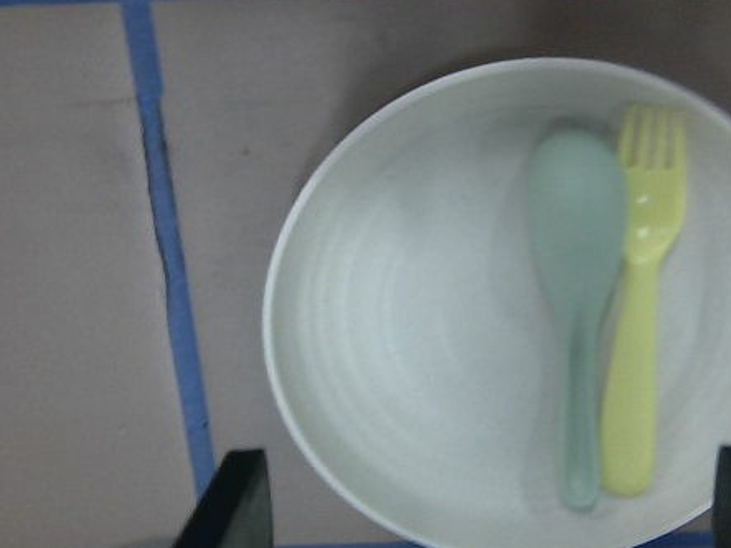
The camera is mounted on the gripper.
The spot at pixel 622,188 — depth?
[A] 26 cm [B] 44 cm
A
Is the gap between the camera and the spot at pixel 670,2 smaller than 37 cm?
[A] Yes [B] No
A
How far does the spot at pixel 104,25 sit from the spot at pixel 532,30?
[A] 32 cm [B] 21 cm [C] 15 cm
C
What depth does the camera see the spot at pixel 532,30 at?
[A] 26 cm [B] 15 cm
A
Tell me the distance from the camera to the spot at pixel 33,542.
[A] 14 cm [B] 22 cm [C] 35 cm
C
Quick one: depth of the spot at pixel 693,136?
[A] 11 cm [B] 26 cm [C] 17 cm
B
